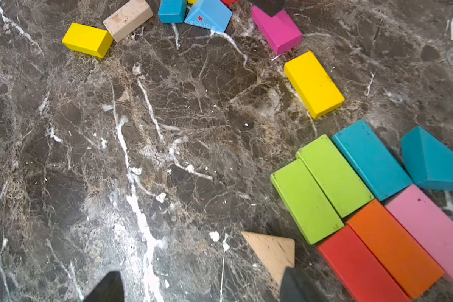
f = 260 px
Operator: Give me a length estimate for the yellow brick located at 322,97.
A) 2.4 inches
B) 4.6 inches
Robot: A
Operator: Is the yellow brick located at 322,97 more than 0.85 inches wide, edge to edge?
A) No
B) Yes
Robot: B
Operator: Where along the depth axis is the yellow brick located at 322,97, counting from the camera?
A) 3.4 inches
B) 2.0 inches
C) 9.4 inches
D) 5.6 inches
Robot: C
